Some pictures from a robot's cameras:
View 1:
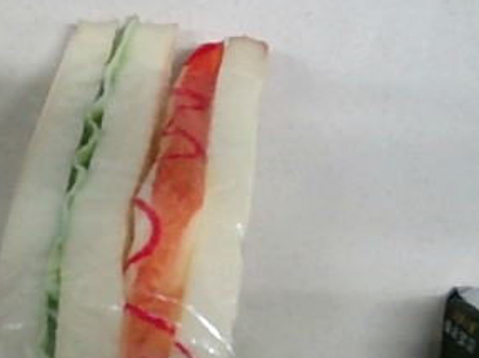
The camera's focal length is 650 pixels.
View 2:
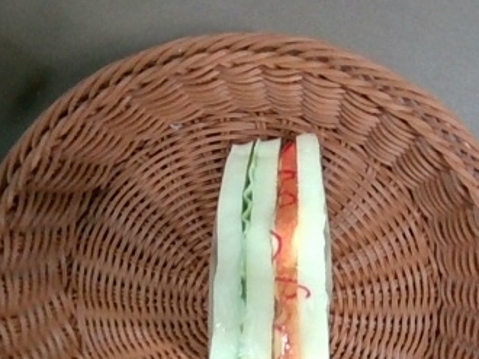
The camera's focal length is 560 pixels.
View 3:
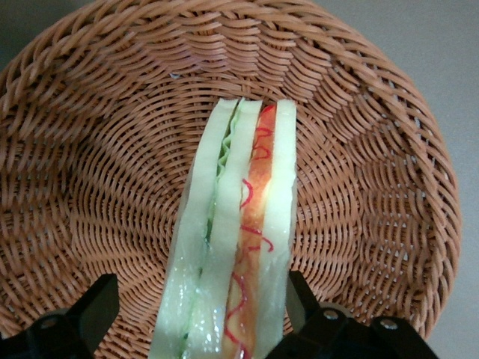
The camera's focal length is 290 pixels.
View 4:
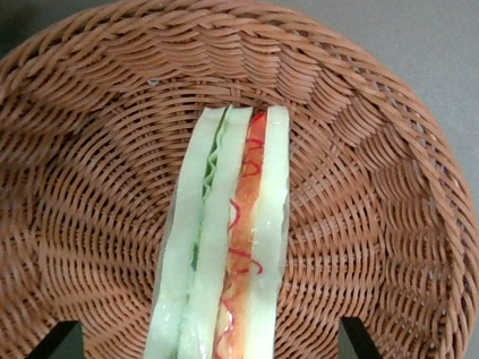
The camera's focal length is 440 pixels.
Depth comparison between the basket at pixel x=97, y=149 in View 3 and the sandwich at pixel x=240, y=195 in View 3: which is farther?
The basket

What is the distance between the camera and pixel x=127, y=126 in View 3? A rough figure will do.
~20 centimetres

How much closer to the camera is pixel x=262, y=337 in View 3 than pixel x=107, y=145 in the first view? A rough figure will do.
2 centimetres

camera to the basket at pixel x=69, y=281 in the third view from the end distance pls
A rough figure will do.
~34 centimetres

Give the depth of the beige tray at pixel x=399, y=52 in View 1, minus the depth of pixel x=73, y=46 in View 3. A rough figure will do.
5 centimetres

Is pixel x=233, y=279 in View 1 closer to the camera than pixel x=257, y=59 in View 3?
Yes

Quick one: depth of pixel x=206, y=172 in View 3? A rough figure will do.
~15 centimetres

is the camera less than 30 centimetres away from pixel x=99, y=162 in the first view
Yes

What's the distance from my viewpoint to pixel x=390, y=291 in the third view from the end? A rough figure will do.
~31 centimetres

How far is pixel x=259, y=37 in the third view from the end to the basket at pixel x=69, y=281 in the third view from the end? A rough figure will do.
~19 centimetres

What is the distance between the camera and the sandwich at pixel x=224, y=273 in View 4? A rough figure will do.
~18 centimetres

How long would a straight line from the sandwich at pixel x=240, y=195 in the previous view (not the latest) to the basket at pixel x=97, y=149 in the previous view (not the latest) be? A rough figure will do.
~13 centimetres

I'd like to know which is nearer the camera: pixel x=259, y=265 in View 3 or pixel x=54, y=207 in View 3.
Pixel x=259, y=265 in View 3

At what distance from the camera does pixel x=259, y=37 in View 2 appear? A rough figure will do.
~26 centimetres

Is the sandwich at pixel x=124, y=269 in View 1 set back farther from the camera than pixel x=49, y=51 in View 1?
No

